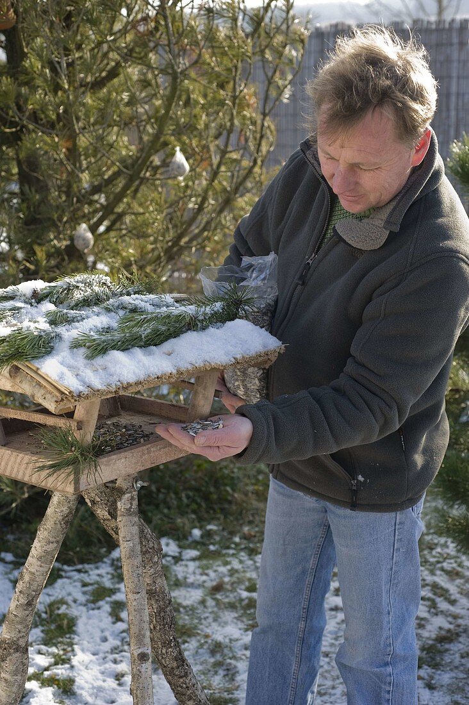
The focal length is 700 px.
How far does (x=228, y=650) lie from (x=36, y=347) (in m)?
1.99

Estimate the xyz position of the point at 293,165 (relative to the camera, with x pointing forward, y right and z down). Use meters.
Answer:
(1.87, 0.16, -0.50)

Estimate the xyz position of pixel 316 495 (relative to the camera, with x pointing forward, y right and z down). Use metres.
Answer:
(1.77, 0.20, 0.36)

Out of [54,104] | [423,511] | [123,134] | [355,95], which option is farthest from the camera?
[423,511]

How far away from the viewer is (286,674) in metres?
2.00

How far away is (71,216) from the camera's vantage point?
319 centimetres

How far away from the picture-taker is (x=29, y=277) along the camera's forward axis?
314 centimetres

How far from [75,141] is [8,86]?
0.35m

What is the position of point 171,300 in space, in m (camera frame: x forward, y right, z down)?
(1.66, -0.15, -0.12)

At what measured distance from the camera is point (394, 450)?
164 centimetres

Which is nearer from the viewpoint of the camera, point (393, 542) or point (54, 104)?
point (393, 542)

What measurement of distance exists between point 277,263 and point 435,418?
57 centimetres

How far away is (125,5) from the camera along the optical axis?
289 cm

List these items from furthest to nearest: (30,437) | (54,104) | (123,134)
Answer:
(123,134) > (54,104) > (30,437)

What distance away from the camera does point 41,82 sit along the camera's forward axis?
2775mm

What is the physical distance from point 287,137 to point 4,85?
3.97 meters

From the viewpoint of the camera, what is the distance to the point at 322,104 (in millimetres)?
1448

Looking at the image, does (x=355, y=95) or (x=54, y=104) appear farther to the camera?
(x=54, y=104)

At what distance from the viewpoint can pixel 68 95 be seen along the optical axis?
2.79 m

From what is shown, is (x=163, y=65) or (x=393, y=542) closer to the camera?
(x=393, y=542)

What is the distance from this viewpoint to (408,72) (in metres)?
1.41

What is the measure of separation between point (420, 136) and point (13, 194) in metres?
2.22

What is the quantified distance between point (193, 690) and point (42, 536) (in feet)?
2.37
